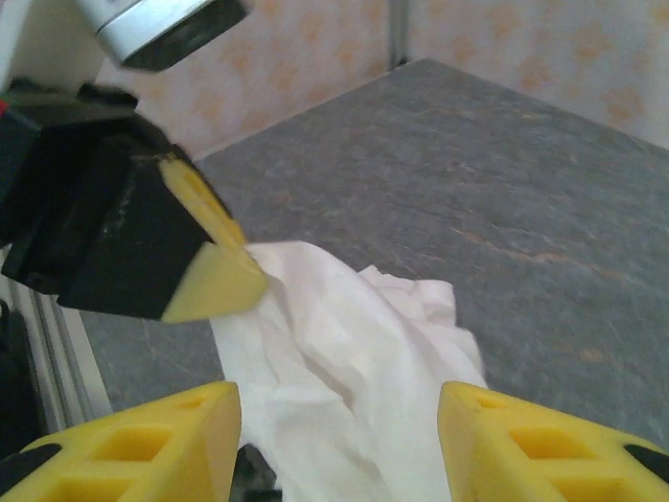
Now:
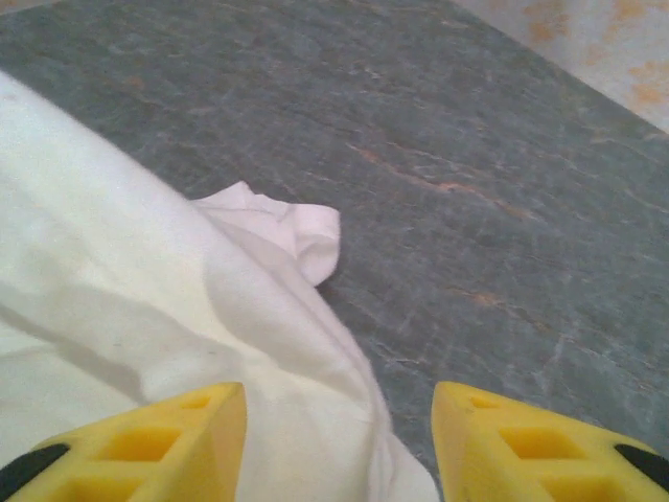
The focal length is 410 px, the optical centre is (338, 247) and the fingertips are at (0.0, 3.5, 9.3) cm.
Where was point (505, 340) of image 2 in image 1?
[614, 390]
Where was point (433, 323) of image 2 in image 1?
[543, 375]
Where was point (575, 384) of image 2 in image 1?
out of view
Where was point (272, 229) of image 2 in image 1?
[405, 300]
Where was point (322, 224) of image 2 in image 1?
[441, 295]
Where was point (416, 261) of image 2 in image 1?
[522, 323]
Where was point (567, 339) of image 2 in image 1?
out of view
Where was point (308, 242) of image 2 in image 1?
[432, 309]
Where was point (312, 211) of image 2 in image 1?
[431, 285]
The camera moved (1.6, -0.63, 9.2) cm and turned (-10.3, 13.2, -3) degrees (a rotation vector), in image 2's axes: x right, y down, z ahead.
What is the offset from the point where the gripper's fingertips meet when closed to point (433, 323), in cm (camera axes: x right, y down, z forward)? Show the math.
Match in image 1: (543, 375)
Lens distortion: small
With the camera's turn undone = (543, 375) rotated by (10.3, -13.2, 3) degrees = (426, 298)
Parallax in y = 298 - 323 = -25 px
Pixels from centre = 298 - 247 = 51 px
Depth = (focal length * move down - pixels from centre * move ahead) / parallax = (410 * (-0.63) - 51 * 9.2) / (-25) = (-258.3 - 469.2) / (-25) = -727.5 / (-25) = 29.1 cm
Right of the camera = (x - centre x) * depth / focal length = (433 - 338) * 29.1 / 410 = 6.7 cm
Down from the camera = (y - centre y) * depth / focal length = (323 - 247) * 29.1 / 410 = 5.4 cm
From the fingertips = (right, down, depth) - fingertips = (6.7, 5.4, 29.1) - (0.0, 3.5, 9.3) = (6.7, 1.9, 19.8) cm
If I closed now, would that point be between the fingertips? no
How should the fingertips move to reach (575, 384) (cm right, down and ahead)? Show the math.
Match in image 1: out of view, so can't triangulate
Estimated depth: about 28.2 cm
Right of the camera: about 16.5 cm
Down from the camera: about 9.5 cm
From the fingertips = (right, down, depth) - fingertips = (16.5, 9.5, 28.2) - (0.0, 3.5, 9.3) = (16.5, 6.0, 18.9) cm
If I closed now, would that point be between the fingertips? no
